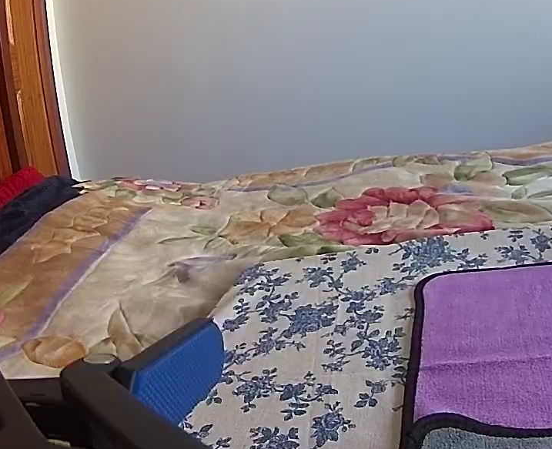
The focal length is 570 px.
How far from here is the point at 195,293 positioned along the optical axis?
69.4cm

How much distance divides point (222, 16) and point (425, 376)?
5.284 feet

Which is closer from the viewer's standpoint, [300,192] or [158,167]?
[300,192]

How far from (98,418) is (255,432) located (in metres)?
0.321

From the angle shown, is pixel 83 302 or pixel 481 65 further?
pixel 481 65

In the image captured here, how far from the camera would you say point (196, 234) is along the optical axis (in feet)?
2.923

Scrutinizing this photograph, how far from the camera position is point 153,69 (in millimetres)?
1890

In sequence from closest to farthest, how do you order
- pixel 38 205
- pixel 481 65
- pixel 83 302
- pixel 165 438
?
pixel 165 438
pixel 83 302
pixel 38 205
pixel 481 65

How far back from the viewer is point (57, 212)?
0.907m

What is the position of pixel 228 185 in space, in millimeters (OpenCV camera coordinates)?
(-95, -76, 1130)

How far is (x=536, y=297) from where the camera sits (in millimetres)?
481

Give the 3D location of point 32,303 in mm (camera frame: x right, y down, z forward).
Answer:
(-307, 98, 665)

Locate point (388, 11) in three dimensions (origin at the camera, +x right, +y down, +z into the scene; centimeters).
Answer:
(33.0, -66.0, 166.6)

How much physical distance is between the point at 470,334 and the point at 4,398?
418mm

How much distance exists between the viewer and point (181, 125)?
1.934 metres

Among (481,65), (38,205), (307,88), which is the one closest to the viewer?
(38,205)

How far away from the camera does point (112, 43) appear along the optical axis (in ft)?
6.198

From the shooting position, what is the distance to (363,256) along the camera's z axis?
66.9 centimetres

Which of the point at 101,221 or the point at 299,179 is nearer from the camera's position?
the point at 101,221

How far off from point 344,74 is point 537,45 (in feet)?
2.042

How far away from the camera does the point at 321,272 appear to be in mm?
648

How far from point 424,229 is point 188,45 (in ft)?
4.353

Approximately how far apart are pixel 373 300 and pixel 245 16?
4.693ft
